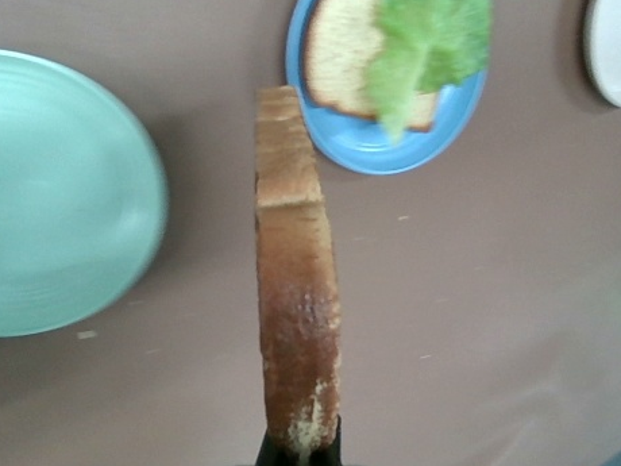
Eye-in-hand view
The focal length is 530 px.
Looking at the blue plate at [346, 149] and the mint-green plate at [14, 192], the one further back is the blue plate.
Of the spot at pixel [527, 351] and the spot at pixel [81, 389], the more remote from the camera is the spot at pixel [527, 351].
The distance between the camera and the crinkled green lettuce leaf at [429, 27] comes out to 0.43 m.
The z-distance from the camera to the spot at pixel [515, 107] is 0.55 m.
